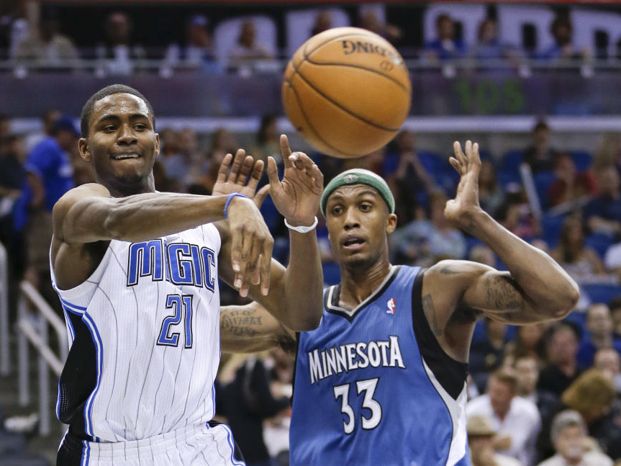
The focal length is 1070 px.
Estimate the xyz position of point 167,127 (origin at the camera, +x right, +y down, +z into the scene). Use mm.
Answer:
(-1571, -1152, 11717)

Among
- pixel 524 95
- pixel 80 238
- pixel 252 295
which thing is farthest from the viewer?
pixel 524 95

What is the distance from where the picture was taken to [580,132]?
14.7 metres

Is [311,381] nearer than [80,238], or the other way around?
[80,238]

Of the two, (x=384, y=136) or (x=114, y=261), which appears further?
(x=384, y=136)

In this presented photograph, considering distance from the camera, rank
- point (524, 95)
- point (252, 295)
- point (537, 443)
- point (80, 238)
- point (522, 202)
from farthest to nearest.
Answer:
1. point (524, 95)
2. point (522, 202)
3. point (537, 443)
4. point (252, 295)
5. point (80, 238)

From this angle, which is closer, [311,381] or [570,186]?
[311,381]

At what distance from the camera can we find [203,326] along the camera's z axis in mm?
3904

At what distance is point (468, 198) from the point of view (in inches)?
183

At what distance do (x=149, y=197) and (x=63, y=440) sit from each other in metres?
1.11

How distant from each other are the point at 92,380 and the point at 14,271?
7256mm

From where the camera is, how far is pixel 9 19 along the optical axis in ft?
43.9

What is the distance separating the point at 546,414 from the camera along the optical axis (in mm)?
7988

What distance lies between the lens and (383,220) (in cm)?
499

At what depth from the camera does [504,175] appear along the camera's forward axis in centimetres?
1317

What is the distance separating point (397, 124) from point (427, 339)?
1.16 metres

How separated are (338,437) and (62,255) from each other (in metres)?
1.53

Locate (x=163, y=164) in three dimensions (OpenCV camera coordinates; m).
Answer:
(-1.51, -0.70, 10.96)

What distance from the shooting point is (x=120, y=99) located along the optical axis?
13.0 feet

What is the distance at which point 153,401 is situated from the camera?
149 inches

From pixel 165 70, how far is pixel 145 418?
9.70m

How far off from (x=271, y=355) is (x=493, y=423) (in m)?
1.69

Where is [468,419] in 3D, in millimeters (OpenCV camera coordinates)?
(1053, 1246, 7151)
